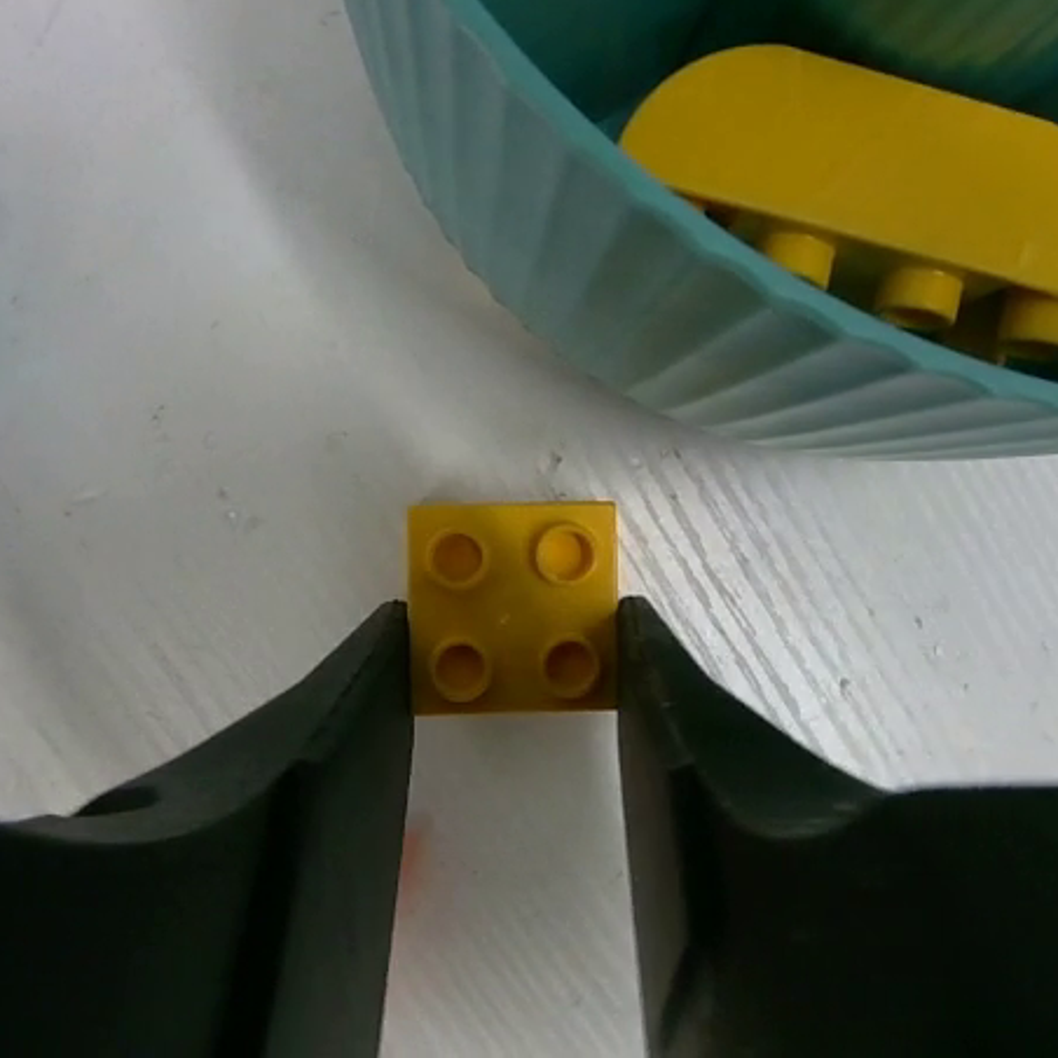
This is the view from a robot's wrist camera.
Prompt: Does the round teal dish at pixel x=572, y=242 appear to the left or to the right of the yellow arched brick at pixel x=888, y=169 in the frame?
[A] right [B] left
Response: [B] left

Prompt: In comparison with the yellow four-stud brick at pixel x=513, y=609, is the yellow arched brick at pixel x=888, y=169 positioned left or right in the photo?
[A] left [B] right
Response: [B] right

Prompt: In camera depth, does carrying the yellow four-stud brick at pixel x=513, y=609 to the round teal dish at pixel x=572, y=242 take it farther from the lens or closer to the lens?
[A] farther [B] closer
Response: [B] closer

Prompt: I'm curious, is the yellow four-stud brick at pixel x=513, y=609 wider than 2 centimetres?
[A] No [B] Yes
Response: [B] Yes

